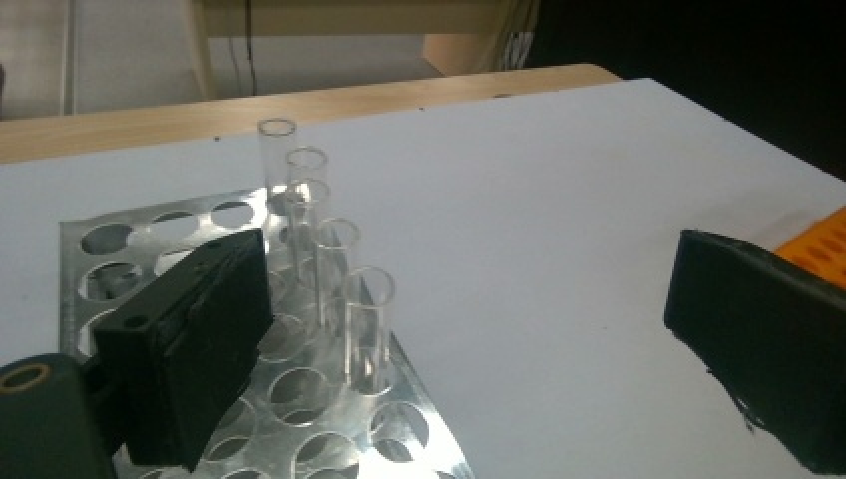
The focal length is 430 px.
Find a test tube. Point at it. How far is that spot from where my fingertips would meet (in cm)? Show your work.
Where the fingertips would meet: pixel (461, 247), depth ≈ 11.2 cm
Test tube: pixel (374, 324), depth ≈ 15.7 cm
Forward = object depth - fingertip depth = 15.7 - 11.2 = 4.5 cm
Right of the fingertips ≈ -2.7 cm
Down from the fingertips ≈ 2.9 cm
Straight-line distance = √(forward² + right² + down²) = √(4.5² + (-2.7)² + 2.9²) = 6.0 cm
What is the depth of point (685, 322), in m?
0.089
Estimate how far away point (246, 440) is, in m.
0.125
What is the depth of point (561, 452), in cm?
21.2
